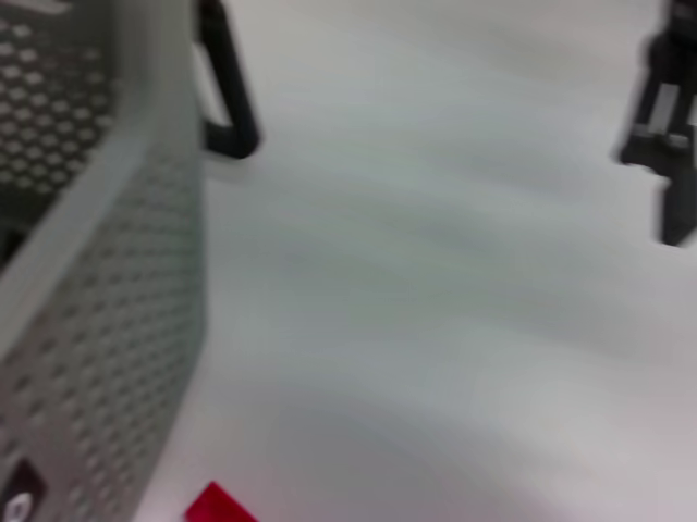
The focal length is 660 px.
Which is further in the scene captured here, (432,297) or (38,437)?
(432,297)

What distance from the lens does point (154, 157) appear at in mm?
187

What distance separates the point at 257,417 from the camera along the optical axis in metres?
0.286

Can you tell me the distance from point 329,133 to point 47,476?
0.307 metres

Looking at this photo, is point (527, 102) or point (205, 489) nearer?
point (205, 489)

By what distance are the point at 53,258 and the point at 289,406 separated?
174 millimetres

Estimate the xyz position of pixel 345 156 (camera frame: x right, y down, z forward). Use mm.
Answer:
(3, -69, 417)

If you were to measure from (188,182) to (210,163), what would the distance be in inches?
7.05

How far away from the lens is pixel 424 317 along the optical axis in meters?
0.334

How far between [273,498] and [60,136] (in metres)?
0.177

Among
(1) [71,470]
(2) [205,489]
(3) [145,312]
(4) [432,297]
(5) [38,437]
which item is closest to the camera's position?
(5) [38,437]

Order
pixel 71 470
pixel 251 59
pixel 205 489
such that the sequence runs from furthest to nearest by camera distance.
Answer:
pixel 251 59 > pixel 205 489 > pixel 71 470

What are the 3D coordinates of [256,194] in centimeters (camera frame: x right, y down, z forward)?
(-4.9, -4.1, 38.3)

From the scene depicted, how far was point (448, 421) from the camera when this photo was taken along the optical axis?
0.970ft

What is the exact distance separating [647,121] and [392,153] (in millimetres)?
206

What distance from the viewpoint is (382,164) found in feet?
1.362

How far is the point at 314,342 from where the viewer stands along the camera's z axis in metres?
0.316

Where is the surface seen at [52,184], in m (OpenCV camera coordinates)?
(-0.133, -0.037, 0.309)

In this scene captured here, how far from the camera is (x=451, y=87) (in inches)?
19.08

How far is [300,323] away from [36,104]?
0.492 ft

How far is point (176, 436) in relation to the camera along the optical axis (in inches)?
10.86

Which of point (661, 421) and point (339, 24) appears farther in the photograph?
point (339, 24)

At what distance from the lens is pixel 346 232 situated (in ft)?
1.215
